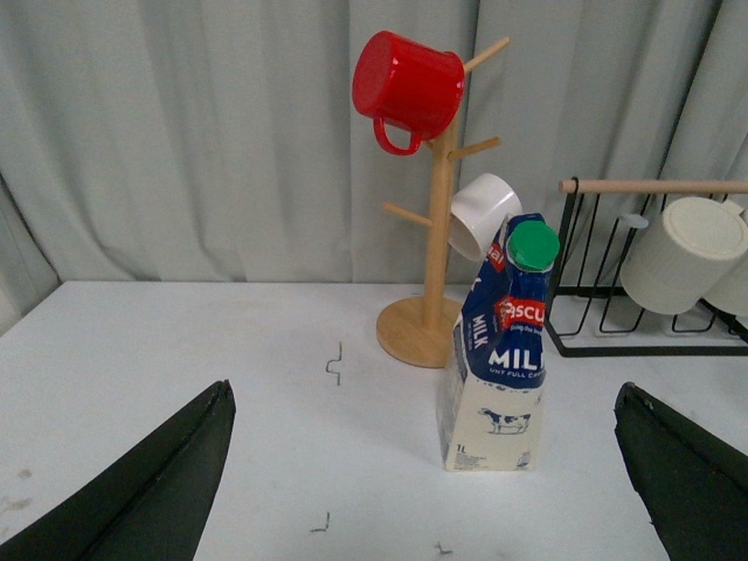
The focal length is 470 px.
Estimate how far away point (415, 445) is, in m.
0.40
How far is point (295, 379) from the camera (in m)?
0.48
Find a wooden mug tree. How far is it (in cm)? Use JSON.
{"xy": [414, 326], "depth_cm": 52.8}
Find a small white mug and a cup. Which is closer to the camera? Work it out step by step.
Small white mug: pixel (694, 242), depth: about 41.1 cm
Cup: pixel (409, 84), depth: about 35.2 cm
Comparison: 35.2 < 41.1
Closer: cup
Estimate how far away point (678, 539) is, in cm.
8.2
